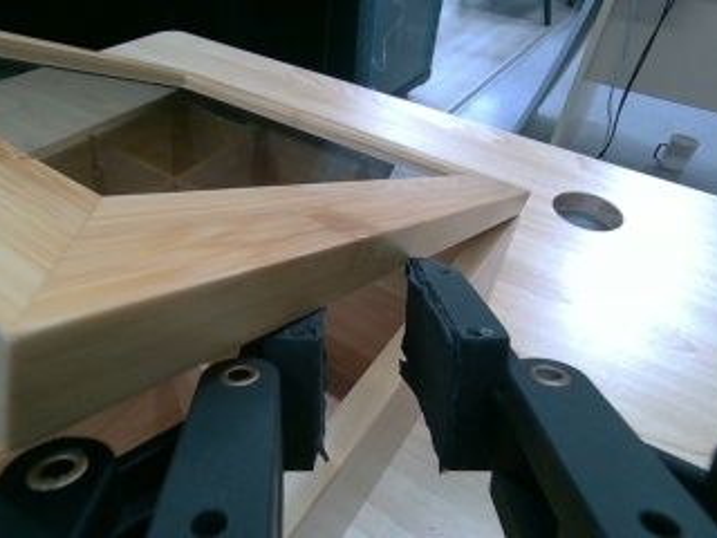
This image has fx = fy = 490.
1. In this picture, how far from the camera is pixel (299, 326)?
The depth is 8.4 centimetres.
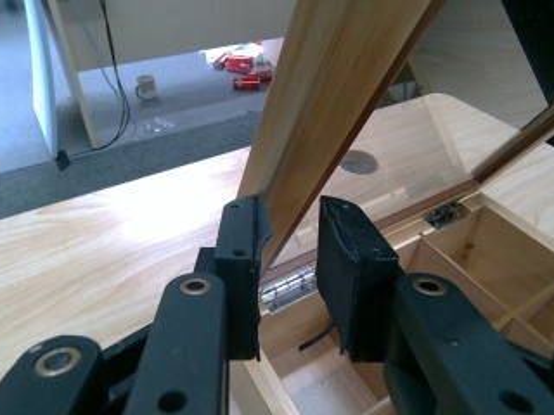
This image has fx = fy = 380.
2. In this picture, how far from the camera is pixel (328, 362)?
The depth is 26.3 centimetres.
